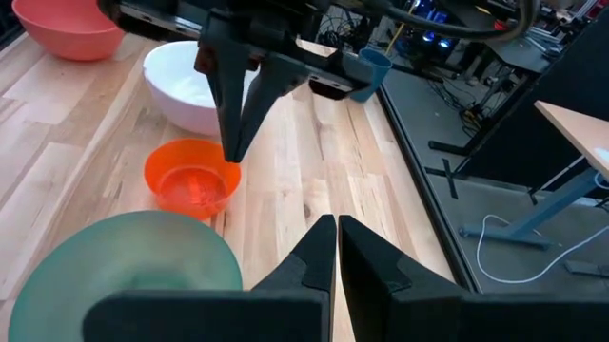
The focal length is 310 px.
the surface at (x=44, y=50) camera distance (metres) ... 0.53
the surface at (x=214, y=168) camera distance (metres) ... 0.46
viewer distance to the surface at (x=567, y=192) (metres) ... 1.73
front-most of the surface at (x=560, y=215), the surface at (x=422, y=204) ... surface at (x=422, y=204)
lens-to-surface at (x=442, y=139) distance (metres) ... 2.80
